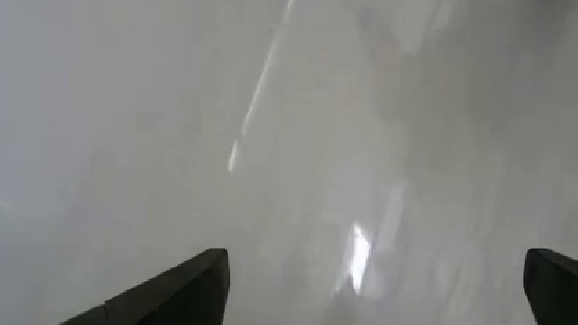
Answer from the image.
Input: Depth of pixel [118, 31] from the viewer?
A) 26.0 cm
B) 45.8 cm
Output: A
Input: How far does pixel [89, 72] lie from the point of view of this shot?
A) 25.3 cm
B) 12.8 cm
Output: A
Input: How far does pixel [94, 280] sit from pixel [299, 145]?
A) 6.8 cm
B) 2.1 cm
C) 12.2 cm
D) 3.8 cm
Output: C
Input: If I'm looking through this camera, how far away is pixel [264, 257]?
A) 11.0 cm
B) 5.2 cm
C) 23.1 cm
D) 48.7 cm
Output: C
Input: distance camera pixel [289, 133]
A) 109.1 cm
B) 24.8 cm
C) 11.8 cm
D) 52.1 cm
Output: B
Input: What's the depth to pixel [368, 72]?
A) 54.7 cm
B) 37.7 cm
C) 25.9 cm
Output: C
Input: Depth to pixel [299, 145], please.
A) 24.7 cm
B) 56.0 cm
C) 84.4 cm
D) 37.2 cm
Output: A
